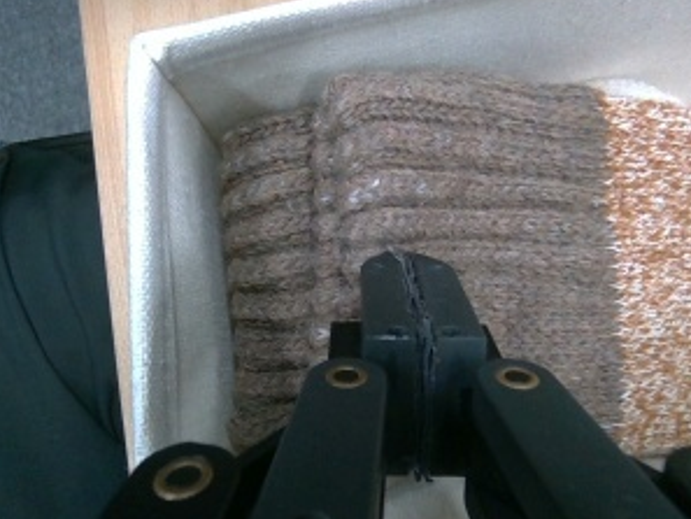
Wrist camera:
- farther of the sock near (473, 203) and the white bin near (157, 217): sock
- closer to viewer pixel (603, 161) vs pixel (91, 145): pixel (603, 161)
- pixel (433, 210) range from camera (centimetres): 11.9
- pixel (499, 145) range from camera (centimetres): 12.0
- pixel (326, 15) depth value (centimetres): 10.1
